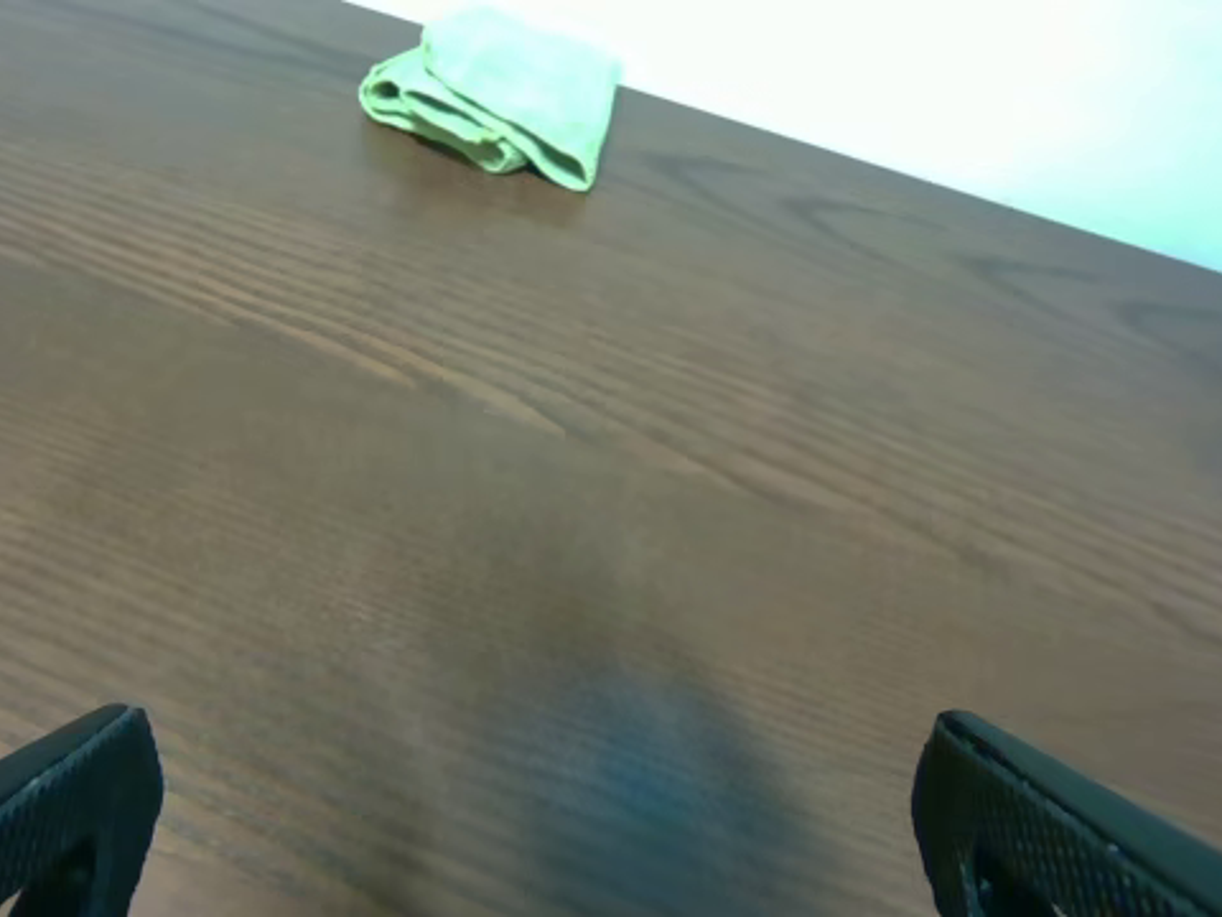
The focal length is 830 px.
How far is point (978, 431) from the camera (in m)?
0.376
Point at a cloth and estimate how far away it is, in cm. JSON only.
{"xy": [500, 90], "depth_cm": 43.7}
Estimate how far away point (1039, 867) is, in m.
0.073
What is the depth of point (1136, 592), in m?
0.326
